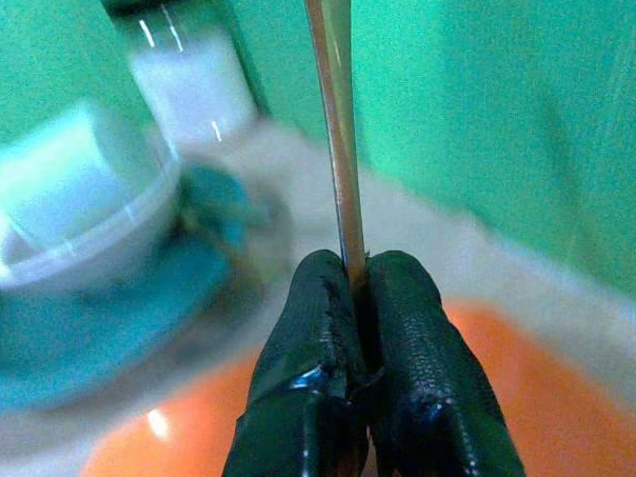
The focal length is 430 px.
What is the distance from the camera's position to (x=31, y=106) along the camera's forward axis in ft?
1.483

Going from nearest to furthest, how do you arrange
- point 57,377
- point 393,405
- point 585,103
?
point 393,405 → point 585,103 → point 57,377

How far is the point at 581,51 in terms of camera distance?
15.7 cm

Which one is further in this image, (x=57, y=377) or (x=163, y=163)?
(x=163, y=163)

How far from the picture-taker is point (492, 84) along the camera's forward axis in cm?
19.9

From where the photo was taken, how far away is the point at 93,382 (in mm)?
215

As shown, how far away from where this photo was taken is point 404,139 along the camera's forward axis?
0.903 ft

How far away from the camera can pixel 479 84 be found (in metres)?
0.206

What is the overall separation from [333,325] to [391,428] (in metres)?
0.017

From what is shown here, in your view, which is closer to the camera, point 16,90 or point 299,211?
point 299,211

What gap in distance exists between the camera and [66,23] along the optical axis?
433 mm

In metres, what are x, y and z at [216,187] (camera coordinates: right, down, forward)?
(-0.080, -0.040, 0.337)

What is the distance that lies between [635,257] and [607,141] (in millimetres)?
56

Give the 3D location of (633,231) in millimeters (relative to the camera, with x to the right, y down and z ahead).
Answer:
(135, -3, 180)

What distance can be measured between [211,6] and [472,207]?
0.314 metres

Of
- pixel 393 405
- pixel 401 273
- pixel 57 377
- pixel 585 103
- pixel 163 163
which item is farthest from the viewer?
pixel 163 163

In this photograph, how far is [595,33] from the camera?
0.149 m

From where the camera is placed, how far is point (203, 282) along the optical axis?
25.5 cm

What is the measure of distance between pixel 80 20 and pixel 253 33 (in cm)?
19.7

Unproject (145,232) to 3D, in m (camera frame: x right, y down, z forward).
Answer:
(-0.103, -0.004, 0.258)

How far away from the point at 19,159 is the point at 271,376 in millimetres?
288

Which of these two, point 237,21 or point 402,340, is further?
point 237,21

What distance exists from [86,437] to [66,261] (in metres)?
0.093
